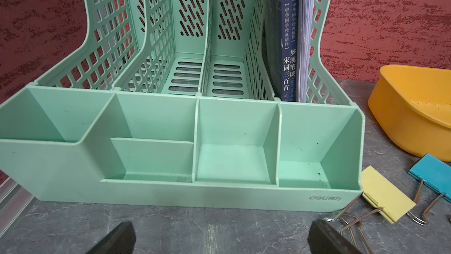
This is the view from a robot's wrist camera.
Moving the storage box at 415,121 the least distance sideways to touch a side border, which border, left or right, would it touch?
right
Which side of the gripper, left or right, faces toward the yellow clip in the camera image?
right
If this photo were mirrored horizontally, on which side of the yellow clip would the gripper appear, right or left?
right
